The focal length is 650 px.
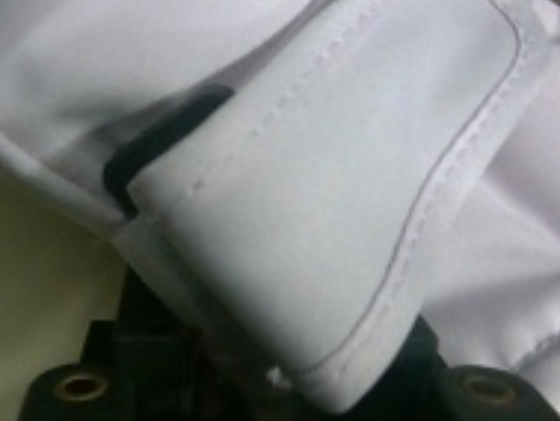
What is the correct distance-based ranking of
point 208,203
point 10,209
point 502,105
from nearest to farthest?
point 208,203 → point 502,105 → point 10,209

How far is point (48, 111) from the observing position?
0.079m

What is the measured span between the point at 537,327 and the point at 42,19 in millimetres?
80

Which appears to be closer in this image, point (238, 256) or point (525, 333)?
point (238, 256)

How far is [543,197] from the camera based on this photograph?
0.346 feet

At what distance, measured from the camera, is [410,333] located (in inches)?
3.37

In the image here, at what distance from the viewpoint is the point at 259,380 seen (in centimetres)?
8.6

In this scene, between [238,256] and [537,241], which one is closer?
[238,256]

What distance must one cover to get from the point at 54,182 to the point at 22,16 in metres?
0.020

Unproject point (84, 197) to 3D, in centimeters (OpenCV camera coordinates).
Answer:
(-2.5, -0.2, 8.1)

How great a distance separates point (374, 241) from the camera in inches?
3.28

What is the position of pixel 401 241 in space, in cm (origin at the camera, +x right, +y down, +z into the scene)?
(1.5, 0.4, 8.5)

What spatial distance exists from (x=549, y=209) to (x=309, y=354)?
49mm

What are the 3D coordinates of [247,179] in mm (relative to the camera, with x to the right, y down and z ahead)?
(-4, -4, 77)

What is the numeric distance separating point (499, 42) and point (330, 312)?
4.8 cm

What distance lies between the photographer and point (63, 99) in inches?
3.12

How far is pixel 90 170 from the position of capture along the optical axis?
0.082 meters

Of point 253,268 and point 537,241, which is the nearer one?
point 253,268

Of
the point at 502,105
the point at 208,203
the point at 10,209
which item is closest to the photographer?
the point at 208,203

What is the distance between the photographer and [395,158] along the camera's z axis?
8.6cm

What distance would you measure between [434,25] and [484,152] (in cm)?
1.9

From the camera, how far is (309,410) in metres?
0.087

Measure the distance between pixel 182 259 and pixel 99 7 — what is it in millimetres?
32
